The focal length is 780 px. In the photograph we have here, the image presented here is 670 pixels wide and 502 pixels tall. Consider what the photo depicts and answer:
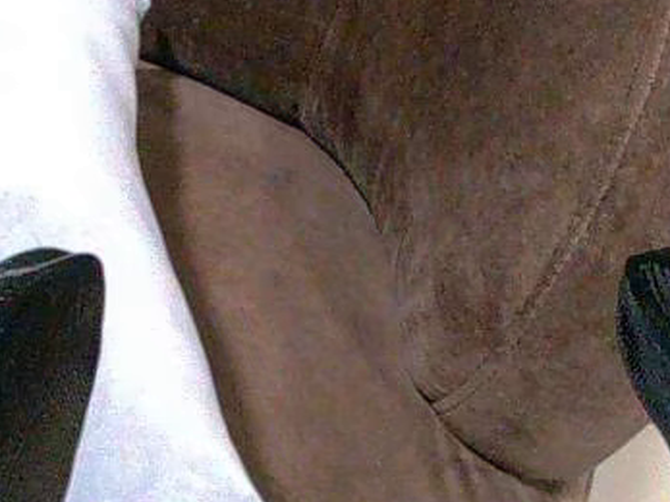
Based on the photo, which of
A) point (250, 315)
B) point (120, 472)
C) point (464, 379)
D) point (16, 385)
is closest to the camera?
point (16, 385)

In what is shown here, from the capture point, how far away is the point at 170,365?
0.323 m

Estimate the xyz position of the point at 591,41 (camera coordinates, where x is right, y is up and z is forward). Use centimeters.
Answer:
(11.3, 9.3, 34.5)

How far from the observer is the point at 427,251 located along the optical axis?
0.432m

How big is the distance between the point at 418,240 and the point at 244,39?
0.773 feet

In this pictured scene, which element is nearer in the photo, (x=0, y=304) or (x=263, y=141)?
(x=0, y=304)

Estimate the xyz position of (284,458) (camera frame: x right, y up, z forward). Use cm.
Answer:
(-2.8, -11.1, 42.6)

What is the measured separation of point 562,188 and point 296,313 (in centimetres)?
20.5

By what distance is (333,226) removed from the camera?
0.552 metres

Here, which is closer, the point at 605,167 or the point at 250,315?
the point at 605,167

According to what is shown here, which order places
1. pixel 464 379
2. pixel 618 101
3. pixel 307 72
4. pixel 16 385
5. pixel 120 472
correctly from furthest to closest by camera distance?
pixel 307 72 → pixel 464 379 → pixel 618 101 → pixel 120 472 → pixel 16 385

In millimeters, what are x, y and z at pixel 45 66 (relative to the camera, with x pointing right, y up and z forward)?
(-145, 92, 380)

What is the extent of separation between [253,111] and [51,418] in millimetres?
558

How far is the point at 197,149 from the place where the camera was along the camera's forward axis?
0.577 m

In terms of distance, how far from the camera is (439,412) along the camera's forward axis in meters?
0.455

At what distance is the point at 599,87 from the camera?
34.0cm

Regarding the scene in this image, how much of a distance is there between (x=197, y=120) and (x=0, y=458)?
1.805 ft

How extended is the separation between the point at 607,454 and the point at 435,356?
0.096 meters

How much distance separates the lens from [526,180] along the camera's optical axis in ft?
1.174

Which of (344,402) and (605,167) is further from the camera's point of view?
(344,402)

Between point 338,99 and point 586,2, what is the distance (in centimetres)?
23.1

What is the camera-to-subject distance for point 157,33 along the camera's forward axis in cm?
60.7

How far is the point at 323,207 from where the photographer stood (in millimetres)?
563
